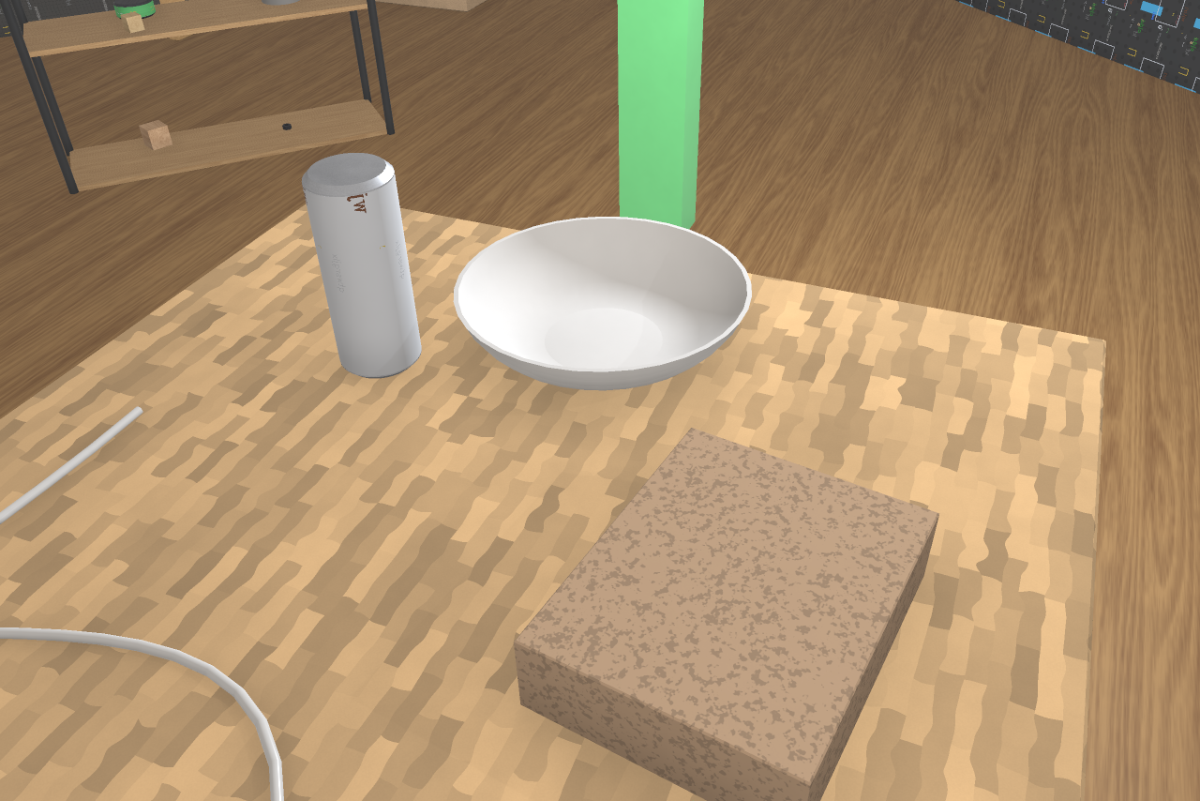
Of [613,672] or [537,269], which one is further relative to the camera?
[537,269]

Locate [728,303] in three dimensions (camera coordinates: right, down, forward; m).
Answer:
(0.084, -0.063, 0.659)

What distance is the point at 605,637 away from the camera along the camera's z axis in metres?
0.422

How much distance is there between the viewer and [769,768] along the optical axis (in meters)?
0.375

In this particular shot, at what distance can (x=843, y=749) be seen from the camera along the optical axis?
1.395 feet

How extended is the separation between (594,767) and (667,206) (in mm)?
1721

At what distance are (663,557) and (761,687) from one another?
0.262ft

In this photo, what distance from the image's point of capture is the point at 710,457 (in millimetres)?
512

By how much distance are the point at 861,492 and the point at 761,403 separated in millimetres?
140

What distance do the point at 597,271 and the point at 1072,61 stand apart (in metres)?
2.702

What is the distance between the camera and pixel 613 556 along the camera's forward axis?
0.459 meters

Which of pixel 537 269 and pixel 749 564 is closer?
pixel 749 564

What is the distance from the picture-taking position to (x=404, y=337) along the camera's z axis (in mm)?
637

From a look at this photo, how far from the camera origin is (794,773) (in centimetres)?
37.0

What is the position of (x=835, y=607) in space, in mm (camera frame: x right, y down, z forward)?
(101, 89, 433)

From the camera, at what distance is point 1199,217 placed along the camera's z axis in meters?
2.126

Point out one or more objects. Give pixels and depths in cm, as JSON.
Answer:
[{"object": "bowl", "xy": [602, 301], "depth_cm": 70.8}]

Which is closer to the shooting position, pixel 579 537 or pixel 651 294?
pixel 579 537
